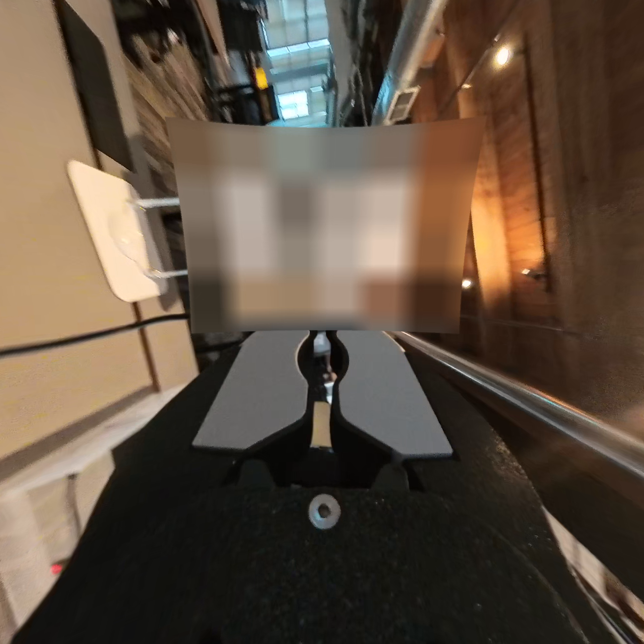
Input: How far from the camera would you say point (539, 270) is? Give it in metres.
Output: 2.873 metres.
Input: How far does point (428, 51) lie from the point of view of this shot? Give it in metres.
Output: 3.966 metres.
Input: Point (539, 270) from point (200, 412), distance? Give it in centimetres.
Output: 369.8 centimetres.
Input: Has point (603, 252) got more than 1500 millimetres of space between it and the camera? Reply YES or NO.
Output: YES.
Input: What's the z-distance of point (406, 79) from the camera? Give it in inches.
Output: 139.3 inches.
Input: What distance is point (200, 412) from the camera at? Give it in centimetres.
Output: 7.2 centimetres.
